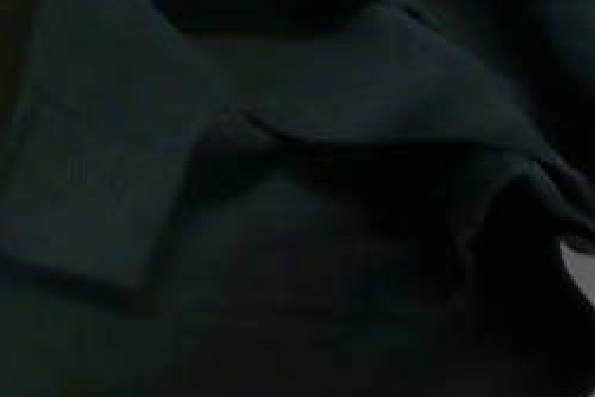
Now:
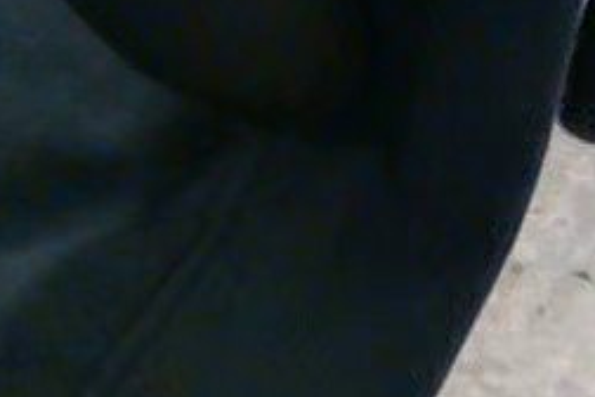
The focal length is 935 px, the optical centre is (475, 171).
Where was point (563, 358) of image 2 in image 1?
out of view
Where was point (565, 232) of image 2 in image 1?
out of view
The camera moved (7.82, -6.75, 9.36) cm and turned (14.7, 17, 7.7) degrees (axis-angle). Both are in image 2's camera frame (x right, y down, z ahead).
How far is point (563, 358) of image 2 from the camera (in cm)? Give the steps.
Match in image 1: out of view, so can't triangulate
Depth ~ 54.1 cm
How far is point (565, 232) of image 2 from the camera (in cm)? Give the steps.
Match in image 1: out of view, so can't triangulate
Depth ~ 54.3 cm
